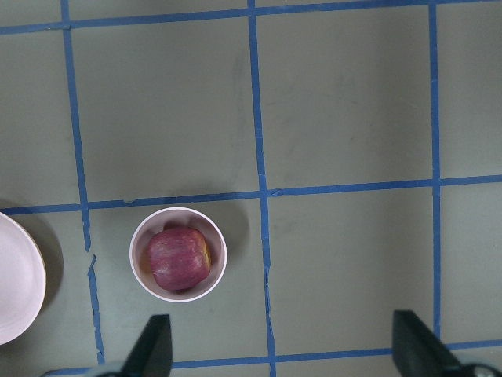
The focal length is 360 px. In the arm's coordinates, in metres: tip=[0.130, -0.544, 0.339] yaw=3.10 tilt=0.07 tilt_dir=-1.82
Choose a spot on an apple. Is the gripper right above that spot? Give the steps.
Apple: at (178, 253)
Where the gripper would land: (260, 222)
Error right in the image ≈ -0.102 m
Error up in the image ≈ -0.028 m
Image right, in the arm's axes = (cos(yaw), sin(yaw)) = (cos(3.10), sin(3.10)) = (-0.999, 0.042)
Image up, in the arm's axes = (-sin(yaw), cos(yaw)) = (-0.042, -0.999)
Move = error right * image right + error up * image up = -0.102 * (-0.999, 0.042) + (-0.028) * (-0.042, -0.999) = (0.103, 0.024) m
Goal = tip + move = (0.130, -0.544) + (0.103, 0.024) = (0.233, -0.520) m
Distance to move = sqrt(0.103^2 + 0.024^2) = 0.106 m
Lined up (within 0.02 m)? 0.106 >= 0.02, so no
